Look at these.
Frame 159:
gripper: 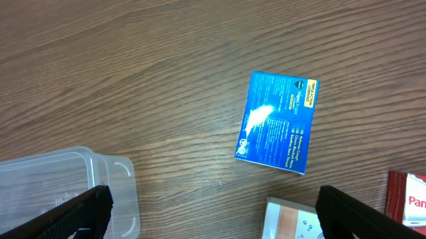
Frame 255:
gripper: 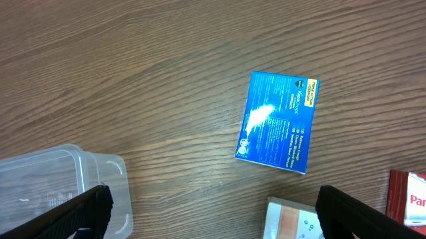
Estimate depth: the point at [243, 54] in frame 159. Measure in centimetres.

About 31.1 centimeters.

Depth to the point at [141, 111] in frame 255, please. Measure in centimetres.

The camera is 32.2 centimeters from the point at [141, 111] in frame 255.

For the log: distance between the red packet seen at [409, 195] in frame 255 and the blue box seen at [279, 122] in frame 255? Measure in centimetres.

Roughly 14.8 centimeters.

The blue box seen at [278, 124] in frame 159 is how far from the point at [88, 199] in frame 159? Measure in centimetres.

approx 22.1 centimeters

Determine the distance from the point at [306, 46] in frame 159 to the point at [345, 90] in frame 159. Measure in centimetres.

Close to 7.8 centimeters.

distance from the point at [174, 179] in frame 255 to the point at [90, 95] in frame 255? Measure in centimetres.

About 19.1 centimeters apart.

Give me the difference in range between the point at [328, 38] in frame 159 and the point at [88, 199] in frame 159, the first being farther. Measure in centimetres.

About 21.5 centimeters.

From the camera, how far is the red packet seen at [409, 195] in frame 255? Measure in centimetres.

I'd say 22.0 centimeters.

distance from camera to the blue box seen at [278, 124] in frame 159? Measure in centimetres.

I'd estimate 25.9 centimeters.

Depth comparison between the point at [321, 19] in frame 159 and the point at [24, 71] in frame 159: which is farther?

The farther one is the point at [24, 71] in frame 159.

